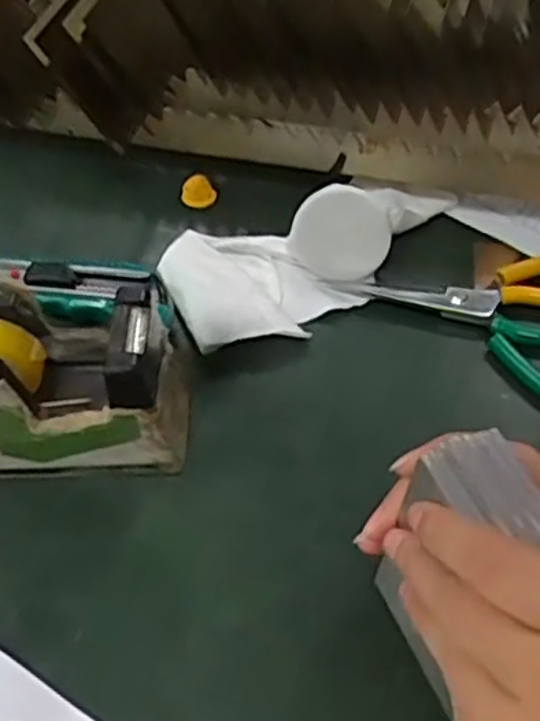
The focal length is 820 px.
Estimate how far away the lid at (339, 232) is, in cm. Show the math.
Edge pixels: (287, 236), (392, 236)
Real span ≈ 5.8 cm
Apparent span = 392 - 287 = 105 px
Depth = focal length * real span / apparent span = 820 * 5.8 / 105 = 45.3 cm
